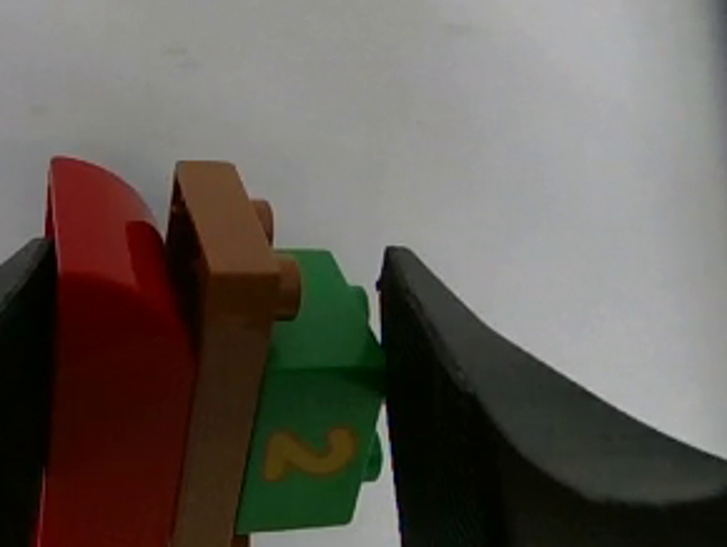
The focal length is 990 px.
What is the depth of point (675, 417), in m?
0.355
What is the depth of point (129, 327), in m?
0.126
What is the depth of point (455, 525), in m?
0.094
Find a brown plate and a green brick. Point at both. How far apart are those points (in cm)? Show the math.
Brown plate: at (216, 380), depth ≈ 13.1 cm
Green brick: at (317, 430), depth ≈ 13.9 cm
Difference in the image plane ≈ 1.6 cm
Depth difference = 13.9 - 13.1 = 0.8 cm
Total distance = sqrt(difference in the image plane^2 + depth difference^2) = sqrt(1.6^2 + 0.8^2) = 1.8 cm
